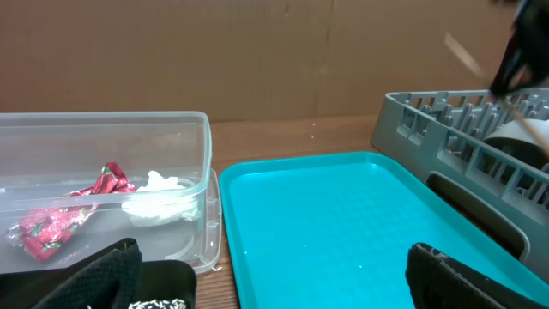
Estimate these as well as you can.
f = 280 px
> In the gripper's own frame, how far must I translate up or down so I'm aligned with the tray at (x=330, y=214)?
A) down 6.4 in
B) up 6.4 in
A
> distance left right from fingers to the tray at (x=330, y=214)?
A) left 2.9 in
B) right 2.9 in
B
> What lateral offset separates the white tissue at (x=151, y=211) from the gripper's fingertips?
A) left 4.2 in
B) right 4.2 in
A
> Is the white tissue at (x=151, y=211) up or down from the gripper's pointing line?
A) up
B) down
B
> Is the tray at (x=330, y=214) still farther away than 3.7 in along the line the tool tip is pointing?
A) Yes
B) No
A
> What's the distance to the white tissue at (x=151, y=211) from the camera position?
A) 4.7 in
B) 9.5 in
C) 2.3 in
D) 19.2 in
B
